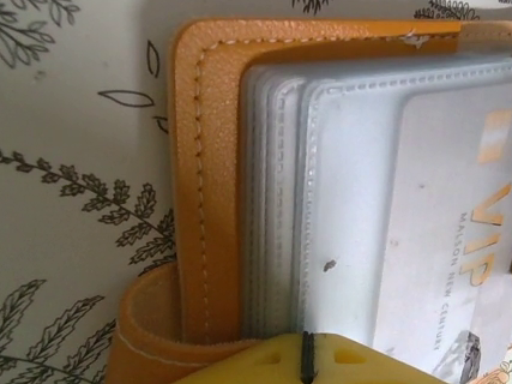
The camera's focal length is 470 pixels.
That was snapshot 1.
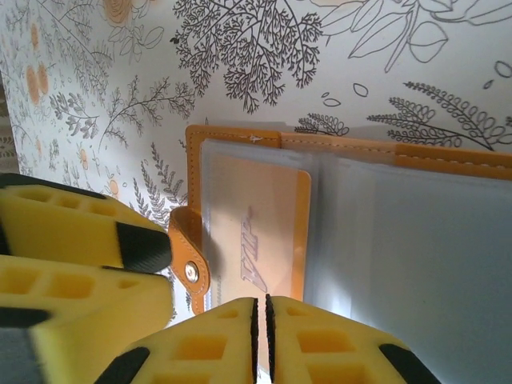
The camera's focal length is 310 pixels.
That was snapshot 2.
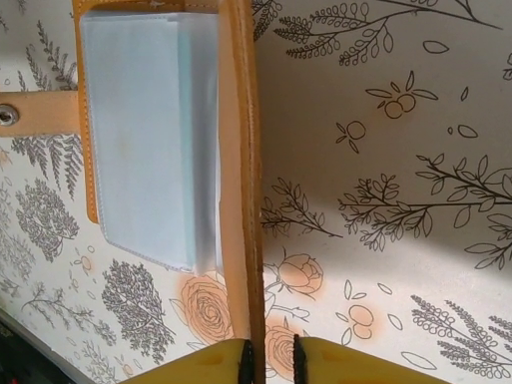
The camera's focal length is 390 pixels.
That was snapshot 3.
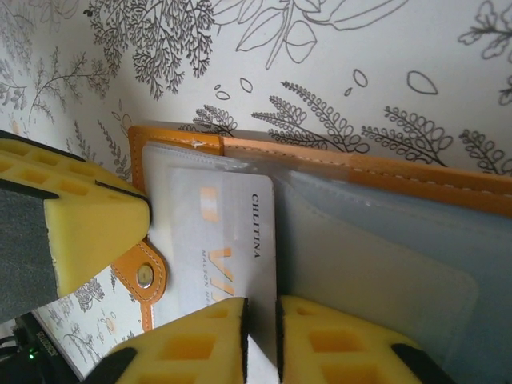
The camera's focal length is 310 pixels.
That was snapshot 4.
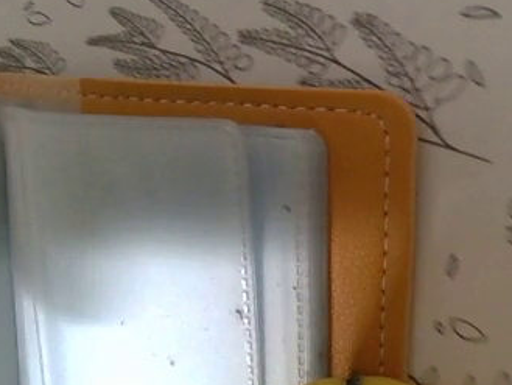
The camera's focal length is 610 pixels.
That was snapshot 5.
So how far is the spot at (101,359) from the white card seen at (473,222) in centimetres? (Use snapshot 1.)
About 8.1 centimetres.
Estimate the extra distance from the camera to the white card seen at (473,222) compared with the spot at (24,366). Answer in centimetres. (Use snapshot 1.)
The white card seen at (473,222) sits 2.1 centimetres further back.
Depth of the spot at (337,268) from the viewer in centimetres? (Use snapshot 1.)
It's 8.6 centimetres away.
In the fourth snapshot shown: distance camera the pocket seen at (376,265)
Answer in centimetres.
The camera is 7.1 centimetres from the pocket seen at (376,265).
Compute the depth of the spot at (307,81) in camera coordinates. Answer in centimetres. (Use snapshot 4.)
8.0 centimetres or so.
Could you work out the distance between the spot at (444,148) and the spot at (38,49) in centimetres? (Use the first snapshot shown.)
7.0 centimetres or so.
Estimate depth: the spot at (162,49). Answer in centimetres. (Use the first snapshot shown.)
Roughly 7.0 centimetres.
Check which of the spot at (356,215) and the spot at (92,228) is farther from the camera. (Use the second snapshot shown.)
It would be the spot at (92,228).
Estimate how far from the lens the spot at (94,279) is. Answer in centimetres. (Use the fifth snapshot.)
It's about 11.3 centimetres away.
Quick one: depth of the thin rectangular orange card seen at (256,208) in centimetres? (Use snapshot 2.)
The thin rectangular orange card seen at (256,208) sits about 12.3 centimetres away.
